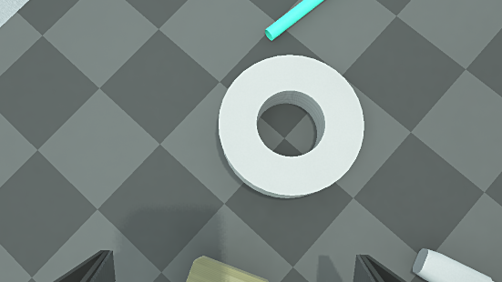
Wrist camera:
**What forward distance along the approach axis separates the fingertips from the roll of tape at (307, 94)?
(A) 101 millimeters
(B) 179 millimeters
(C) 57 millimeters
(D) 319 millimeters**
C

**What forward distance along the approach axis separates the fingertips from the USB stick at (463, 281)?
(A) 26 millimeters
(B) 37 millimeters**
A

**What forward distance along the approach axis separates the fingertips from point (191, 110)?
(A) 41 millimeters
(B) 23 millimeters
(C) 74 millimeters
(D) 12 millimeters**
C

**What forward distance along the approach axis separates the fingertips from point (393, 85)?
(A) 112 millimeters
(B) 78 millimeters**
B

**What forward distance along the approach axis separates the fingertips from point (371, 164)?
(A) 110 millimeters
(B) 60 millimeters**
B

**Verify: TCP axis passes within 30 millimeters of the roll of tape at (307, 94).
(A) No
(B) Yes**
A

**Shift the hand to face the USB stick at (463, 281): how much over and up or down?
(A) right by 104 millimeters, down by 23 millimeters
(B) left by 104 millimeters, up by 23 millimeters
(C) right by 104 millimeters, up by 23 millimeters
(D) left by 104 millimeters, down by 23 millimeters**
A

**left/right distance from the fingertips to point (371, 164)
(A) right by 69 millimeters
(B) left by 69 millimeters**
A

